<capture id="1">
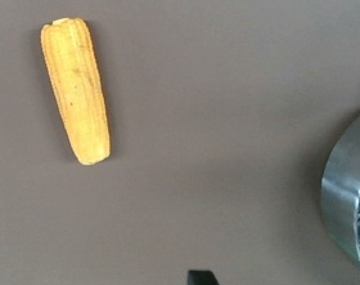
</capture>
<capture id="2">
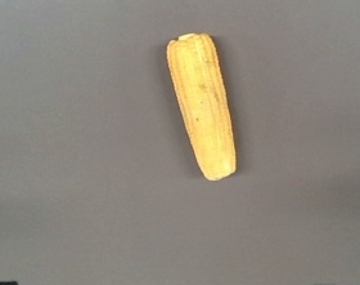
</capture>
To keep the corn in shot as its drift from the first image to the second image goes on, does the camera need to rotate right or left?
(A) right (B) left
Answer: (A) right
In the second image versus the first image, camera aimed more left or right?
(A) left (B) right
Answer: (A) left
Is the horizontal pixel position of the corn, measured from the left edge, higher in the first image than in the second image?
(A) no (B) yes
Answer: (A) no
